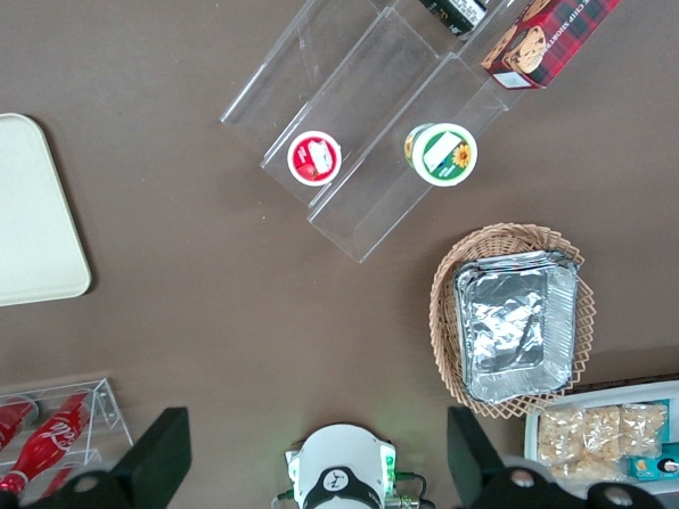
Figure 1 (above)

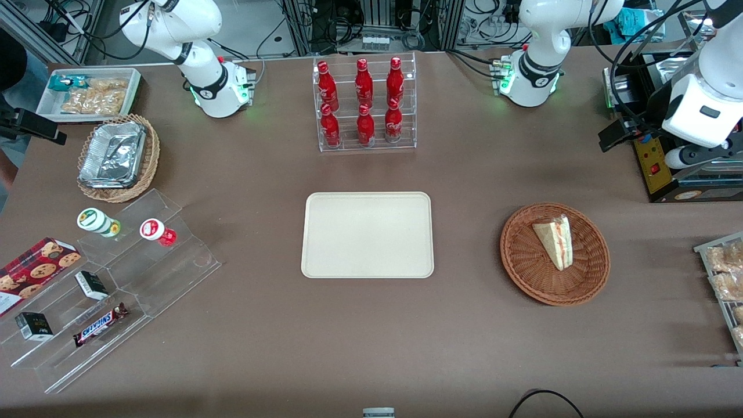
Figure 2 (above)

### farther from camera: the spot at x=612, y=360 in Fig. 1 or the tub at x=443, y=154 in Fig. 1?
The spot at x=612, y=360 in Fig. 1 is further.

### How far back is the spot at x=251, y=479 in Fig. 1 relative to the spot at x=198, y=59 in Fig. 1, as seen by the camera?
0.199 m, approximately.

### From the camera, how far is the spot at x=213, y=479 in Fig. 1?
Its depth is about 0.750 m.

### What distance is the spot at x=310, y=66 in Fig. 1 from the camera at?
About 0.558 m from the camera.

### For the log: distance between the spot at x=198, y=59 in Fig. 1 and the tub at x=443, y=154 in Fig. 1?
Just about 0.337 m.

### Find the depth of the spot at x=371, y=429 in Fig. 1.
The spot at x=371, y=429 in Fig. 1 sits about 0.731 m away.

